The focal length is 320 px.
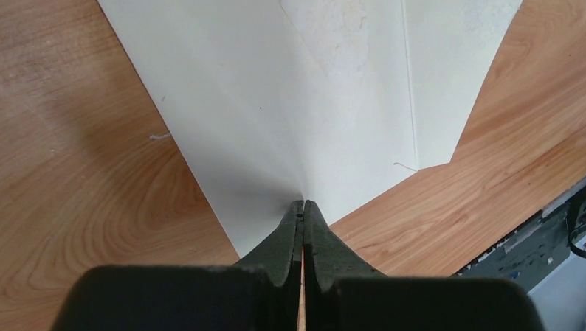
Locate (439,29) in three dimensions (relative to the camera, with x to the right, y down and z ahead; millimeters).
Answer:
(70, -66, 150)

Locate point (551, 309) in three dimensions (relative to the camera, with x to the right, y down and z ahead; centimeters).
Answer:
(36.1, 20.2, 42.4)

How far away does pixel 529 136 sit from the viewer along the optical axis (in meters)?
0.228

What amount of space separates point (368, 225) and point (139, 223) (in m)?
0.119

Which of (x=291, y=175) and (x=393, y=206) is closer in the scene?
(x=291, y=175)

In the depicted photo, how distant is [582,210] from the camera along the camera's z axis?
0.309 meters

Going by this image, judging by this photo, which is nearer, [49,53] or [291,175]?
[49,53]

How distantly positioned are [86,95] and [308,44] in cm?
7.7

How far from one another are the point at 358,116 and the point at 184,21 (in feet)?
0.270

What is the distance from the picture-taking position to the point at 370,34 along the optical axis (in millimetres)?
134

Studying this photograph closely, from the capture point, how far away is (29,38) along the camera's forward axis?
8.9 cm

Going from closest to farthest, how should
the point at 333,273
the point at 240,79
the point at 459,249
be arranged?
the point at 333,273 < the point at 240,79 < the point at 459,249

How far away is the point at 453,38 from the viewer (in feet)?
0.514

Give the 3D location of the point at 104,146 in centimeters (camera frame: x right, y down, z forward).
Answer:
(-6.2, -0.6, 10.7)

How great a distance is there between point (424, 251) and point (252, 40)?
0.184 meters

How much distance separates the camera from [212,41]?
0.109m

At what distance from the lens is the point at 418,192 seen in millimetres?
193

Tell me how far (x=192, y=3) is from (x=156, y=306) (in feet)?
0.322

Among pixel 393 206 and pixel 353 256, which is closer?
pixel 353 256

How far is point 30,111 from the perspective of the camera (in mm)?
95

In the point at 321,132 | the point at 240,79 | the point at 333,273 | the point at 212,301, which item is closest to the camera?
the point at 212,301

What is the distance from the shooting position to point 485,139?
0.203 meters
